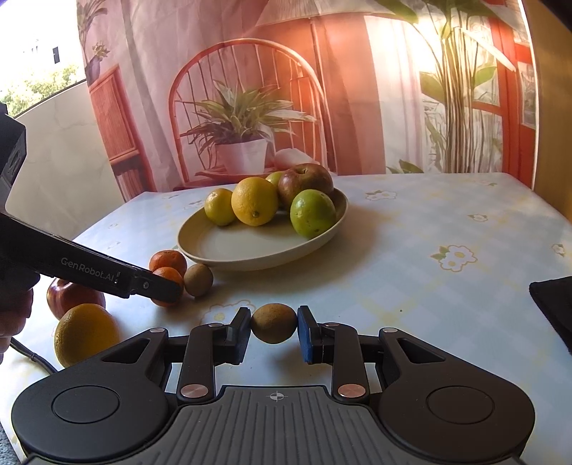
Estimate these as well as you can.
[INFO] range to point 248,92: 51.2 cm
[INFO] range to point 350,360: 7.2 cm
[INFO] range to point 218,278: 25.2 cm
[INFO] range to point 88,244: 42.8 cm
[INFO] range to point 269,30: 41.5 cm
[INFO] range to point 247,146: 58.9 cm
